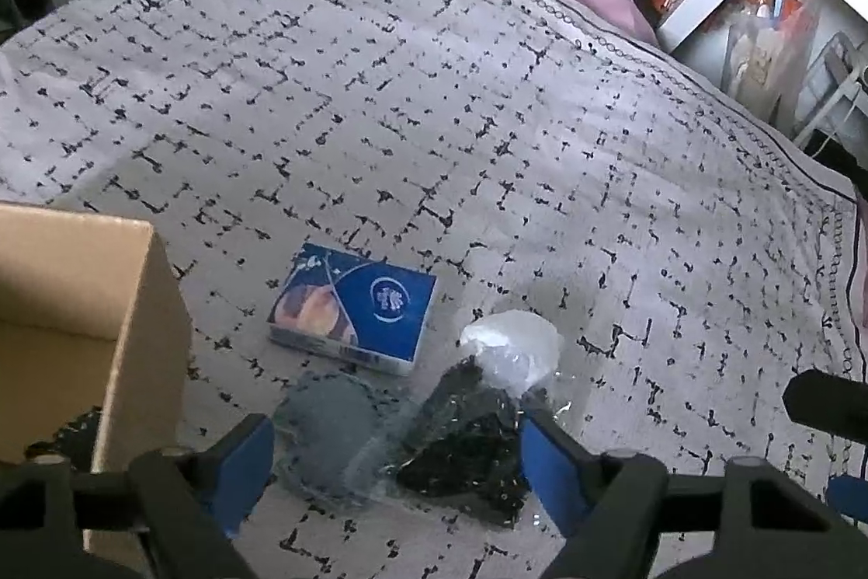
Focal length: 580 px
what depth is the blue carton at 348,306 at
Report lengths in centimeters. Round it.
Looks like 27 cm.
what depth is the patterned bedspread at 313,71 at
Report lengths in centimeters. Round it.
Looks like 40 cm.
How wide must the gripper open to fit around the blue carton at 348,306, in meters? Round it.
Just about 0.07 m.
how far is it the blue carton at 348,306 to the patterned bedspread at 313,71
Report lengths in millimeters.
The distance is about 216 mm.
